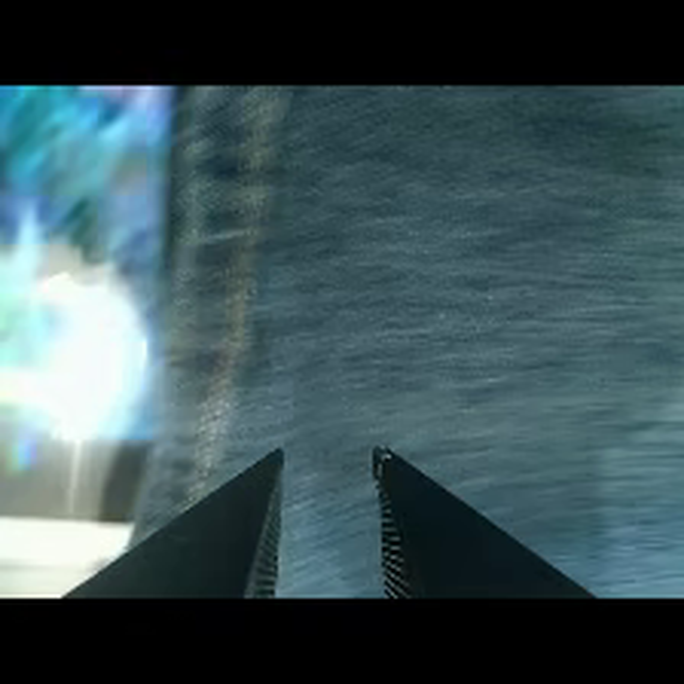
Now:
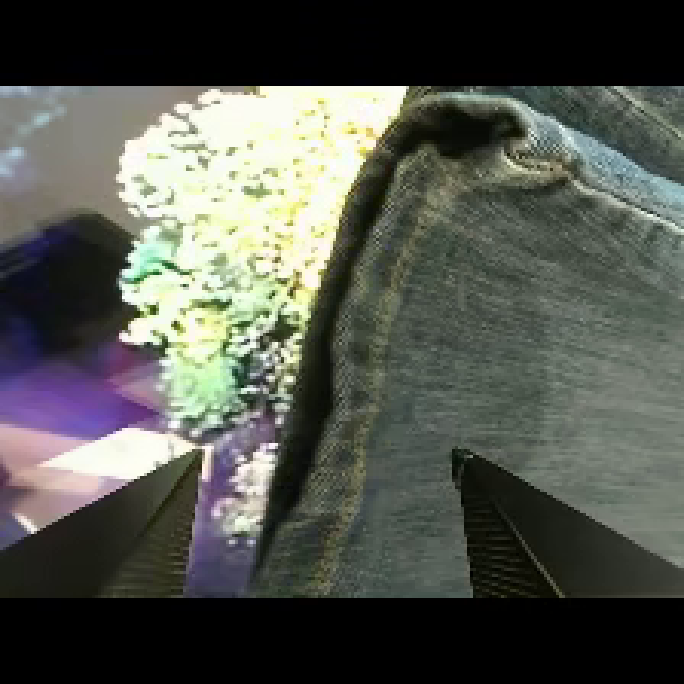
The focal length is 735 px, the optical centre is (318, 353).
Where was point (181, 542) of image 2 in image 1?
on the gripper
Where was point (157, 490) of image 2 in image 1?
on the gripper
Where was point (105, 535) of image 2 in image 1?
on the gripper
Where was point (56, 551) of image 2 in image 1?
on the gripper
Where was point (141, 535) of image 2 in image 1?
on the gripper
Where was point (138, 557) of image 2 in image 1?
on the gripper
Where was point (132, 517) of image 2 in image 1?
on the gripper
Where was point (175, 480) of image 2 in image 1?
on the gripper
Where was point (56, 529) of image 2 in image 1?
on the gripper
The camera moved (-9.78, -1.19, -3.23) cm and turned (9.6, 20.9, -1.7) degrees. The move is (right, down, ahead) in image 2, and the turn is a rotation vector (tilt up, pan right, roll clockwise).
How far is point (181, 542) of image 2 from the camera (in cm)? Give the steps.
In image 1: it moves with the camera, so can't triangulate
Depth by eye ≈ 14.9 cm
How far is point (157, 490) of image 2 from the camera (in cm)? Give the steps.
In image 1: it moves with the camera, so can't triangulate
Depth by eye ≈ 13.7 cm
